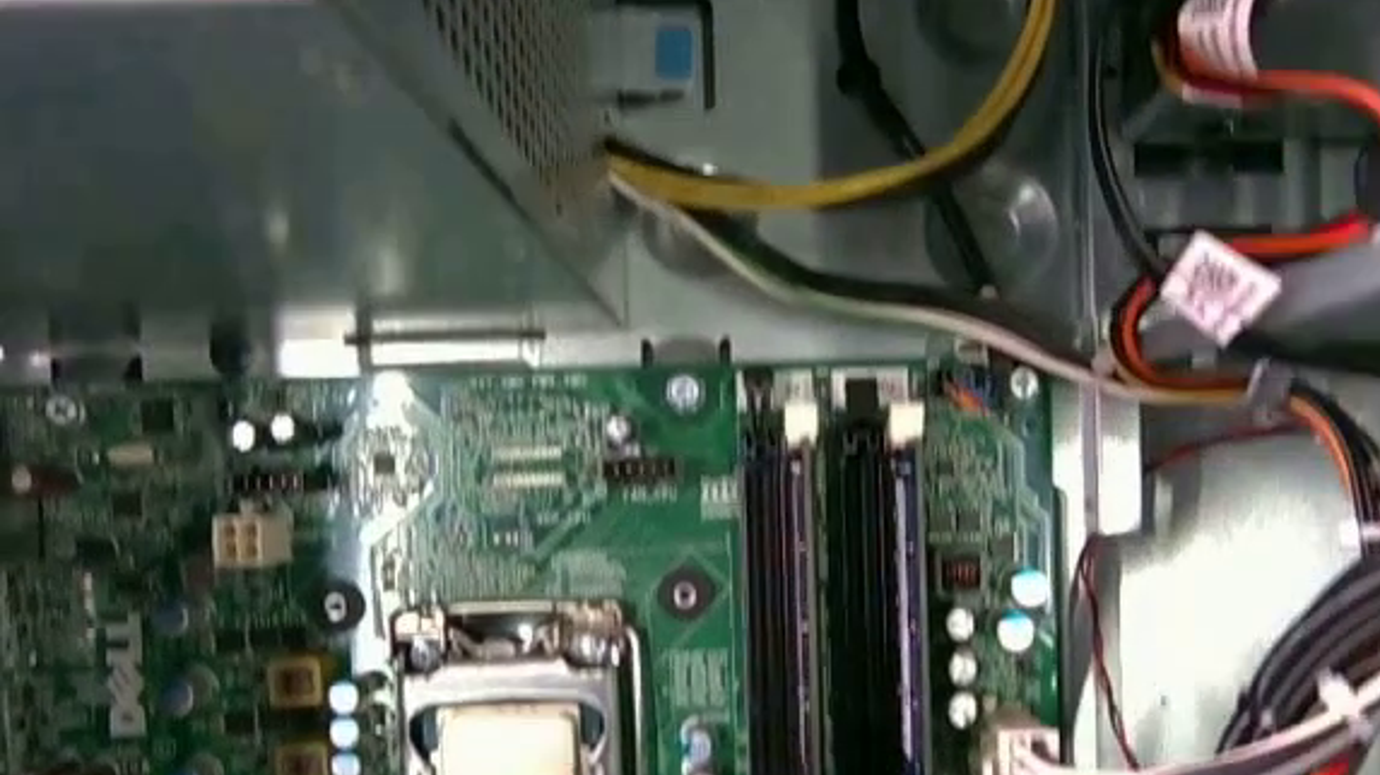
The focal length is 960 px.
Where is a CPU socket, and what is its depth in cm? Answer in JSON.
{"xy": [511, 687], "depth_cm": 20.0}
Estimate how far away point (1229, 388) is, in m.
0.184
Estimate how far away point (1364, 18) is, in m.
0.153
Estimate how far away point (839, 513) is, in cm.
19.9
